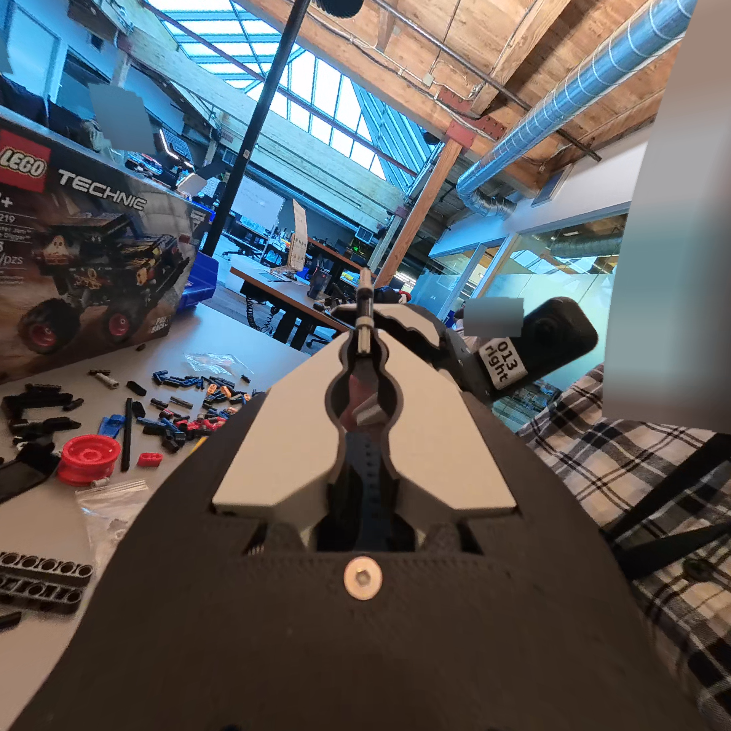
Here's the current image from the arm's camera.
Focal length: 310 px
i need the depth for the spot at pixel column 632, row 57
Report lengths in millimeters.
About 1640 mm
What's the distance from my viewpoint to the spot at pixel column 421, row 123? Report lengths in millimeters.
About 3733 mm
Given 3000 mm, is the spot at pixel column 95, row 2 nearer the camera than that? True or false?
False
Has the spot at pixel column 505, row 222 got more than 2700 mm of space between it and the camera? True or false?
True
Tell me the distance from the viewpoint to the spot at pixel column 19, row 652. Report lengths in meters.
About 0.133 m
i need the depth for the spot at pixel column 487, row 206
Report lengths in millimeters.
About 4448 mm
